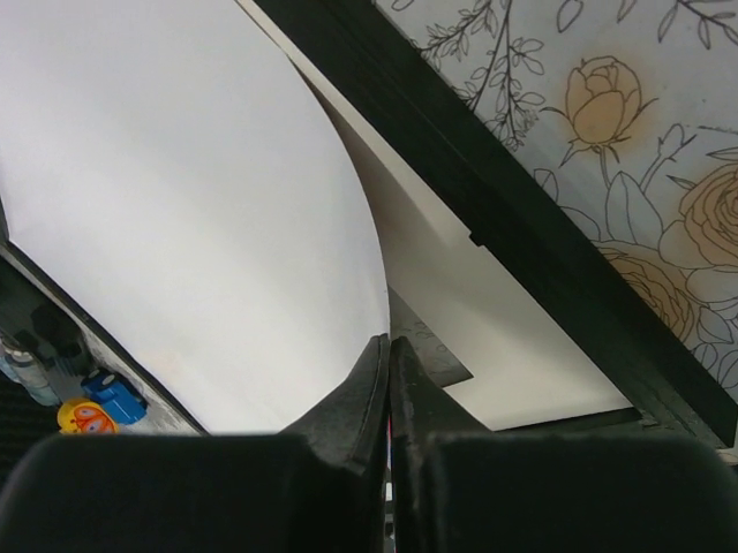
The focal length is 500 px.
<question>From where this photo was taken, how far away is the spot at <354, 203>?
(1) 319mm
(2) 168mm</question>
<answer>(2)</answer>
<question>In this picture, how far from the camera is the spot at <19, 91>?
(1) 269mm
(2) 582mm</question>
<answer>(1)</answer>
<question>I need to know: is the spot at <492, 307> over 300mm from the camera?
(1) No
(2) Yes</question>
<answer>(1)</answer>
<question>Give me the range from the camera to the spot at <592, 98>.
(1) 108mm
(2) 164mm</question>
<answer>(1)</answer>
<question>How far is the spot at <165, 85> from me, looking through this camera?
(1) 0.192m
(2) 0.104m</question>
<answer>(1)</answer>
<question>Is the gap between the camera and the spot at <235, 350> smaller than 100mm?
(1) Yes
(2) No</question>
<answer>(2)</answer>
